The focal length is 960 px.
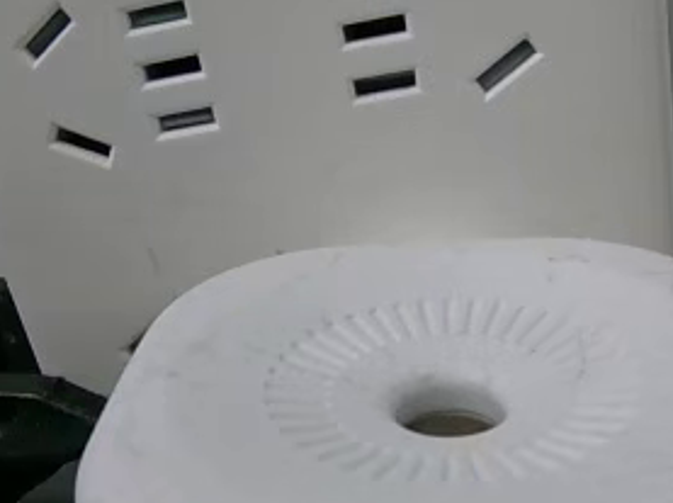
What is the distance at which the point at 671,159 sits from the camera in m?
0.111

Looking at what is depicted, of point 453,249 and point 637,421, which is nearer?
point 637,421

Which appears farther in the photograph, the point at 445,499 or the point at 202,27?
the point at 202,27

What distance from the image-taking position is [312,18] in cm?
11.3

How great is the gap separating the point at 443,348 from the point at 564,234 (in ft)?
0.134

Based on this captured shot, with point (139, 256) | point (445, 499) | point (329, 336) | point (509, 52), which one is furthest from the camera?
point (139, 256)

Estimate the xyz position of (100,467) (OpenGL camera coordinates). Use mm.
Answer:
(-17, -16, -68)

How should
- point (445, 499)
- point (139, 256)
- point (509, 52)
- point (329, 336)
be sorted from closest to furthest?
point (445, 499) < point (329, 336) < point (509, 52) < point (139, 256)

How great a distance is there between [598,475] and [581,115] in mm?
57

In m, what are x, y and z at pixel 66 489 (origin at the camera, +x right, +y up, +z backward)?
(-0.023, -0.021, -0.080)

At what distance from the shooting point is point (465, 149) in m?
0.115

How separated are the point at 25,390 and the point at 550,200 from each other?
69 millimetres

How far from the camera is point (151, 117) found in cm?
12.2

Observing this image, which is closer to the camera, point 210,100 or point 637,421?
point 637,421

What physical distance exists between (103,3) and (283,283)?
47 millimetres

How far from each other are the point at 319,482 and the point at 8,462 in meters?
0.063

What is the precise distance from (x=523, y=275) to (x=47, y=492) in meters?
0.048

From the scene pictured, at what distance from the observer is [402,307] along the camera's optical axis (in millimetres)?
88

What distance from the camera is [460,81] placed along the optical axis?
0.112 meters

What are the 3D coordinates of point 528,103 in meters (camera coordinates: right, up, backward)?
(0.022, 0.017, -0.111)

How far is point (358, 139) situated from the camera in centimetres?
11.7

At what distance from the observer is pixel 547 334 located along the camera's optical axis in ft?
0.271

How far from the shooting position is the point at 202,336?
8.3 centimetres
